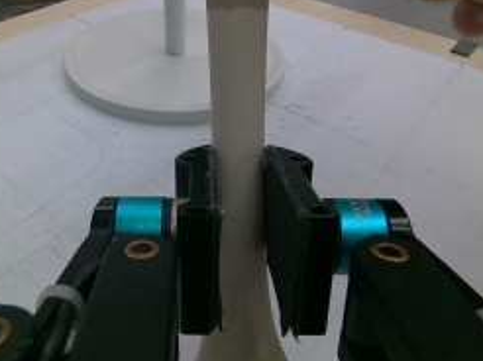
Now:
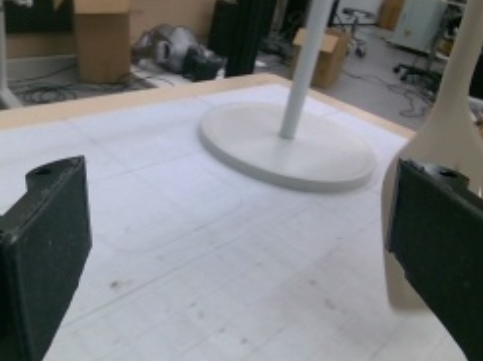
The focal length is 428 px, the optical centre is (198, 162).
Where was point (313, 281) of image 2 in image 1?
hidden
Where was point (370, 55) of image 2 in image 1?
out of view
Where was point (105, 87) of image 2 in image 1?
[37, 5]
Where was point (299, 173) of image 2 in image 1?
[180, 104]
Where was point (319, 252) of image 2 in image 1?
hidden
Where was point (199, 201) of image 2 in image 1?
[45, 169]
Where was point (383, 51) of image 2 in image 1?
out of view
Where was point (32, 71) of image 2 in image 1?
out of view
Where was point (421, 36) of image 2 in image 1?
out of view
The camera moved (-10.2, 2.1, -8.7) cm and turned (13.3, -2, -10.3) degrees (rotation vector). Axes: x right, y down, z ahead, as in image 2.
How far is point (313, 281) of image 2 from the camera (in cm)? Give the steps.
In image 1: hidden, so can't triangulate
Depth by eye ≈ 31.0 cm
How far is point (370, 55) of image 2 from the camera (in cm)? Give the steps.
In image 1: out of view, so can't triangulate
Depth by eye ≈ 436.7 cm
